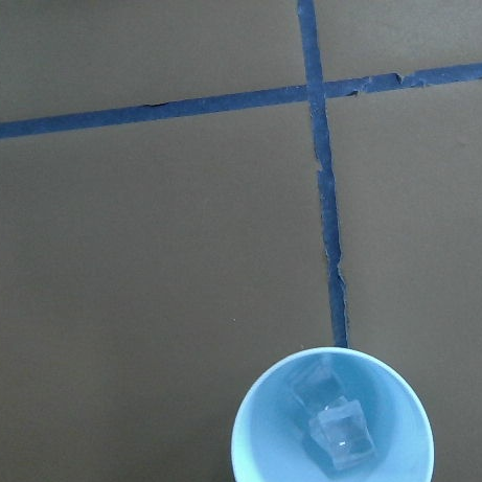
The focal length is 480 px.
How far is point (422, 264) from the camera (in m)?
0.272
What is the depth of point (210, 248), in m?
0.280
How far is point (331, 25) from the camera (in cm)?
28.7
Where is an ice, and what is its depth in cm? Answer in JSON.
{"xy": [338, 429], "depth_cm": 25.8}
